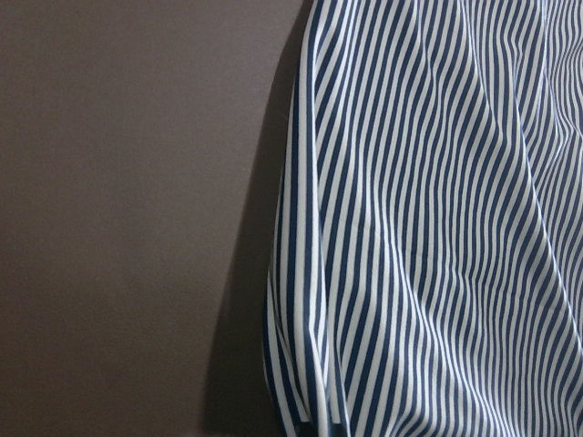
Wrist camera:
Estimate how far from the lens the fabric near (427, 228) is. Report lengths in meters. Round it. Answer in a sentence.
I'd say 0.22 m.
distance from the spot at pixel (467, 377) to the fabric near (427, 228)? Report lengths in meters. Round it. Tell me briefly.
approx 0.08 m
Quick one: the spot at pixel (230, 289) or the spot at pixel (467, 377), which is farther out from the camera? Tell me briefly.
Farther: the spot at pixel (467, 377)
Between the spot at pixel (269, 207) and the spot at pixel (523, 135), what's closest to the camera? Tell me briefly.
The spot at pixel (269, 207), by the look of it.
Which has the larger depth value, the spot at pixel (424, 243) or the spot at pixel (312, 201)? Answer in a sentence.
The spot at pixel (424, 243) is the more distant one.
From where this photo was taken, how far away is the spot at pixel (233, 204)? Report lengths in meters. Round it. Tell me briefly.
Close to 0.17 m.
